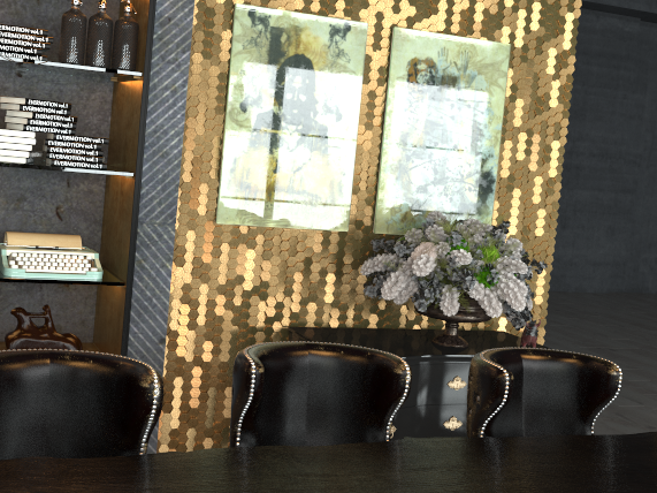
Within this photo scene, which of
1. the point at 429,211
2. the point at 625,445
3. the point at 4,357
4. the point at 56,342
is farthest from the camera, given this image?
the point at 429,211

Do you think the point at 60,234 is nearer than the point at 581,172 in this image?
Yes

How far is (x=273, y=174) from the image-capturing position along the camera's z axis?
5078mm

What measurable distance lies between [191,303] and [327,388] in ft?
7.36

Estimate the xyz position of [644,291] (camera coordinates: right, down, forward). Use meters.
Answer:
(4.56, 0.65, 14.80)

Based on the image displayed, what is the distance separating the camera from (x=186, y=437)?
5.10 metres

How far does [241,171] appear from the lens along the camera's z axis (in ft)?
16.4

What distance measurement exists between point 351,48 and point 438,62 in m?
0.51

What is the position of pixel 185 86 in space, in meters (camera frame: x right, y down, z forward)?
(-0.65, -0.72, 4.61)

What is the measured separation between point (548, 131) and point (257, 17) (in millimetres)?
1828

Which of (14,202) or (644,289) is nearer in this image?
(14,202)

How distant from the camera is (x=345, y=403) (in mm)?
2884

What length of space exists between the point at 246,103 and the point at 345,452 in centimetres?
278

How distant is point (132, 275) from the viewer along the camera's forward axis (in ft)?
15.1

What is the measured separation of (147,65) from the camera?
4469mm

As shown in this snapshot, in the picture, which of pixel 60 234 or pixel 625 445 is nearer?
pixel 625 445

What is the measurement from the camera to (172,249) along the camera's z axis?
15.4 feet

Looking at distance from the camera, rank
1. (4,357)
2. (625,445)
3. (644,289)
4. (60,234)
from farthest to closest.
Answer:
(644,289) > (60,234) > (625,445) > (4,357)

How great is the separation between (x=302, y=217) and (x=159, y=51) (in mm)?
1144

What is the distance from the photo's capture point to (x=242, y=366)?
2.64 m

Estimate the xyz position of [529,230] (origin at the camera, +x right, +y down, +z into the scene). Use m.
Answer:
(1.13, -0.09, 5.76)

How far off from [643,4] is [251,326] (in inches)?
393

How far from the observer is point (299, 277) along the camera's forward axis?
5238 mm
